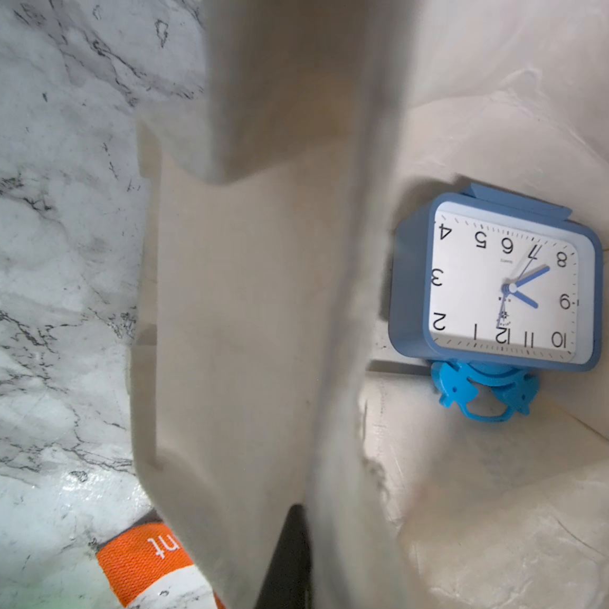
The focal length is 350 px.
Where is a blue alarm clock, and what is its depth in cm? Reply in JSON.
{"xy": [495, 265], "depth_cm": 22.1}
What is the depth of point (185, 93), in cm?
23.5
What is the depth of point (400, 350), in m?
0.229
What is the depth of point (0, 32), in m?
0.204
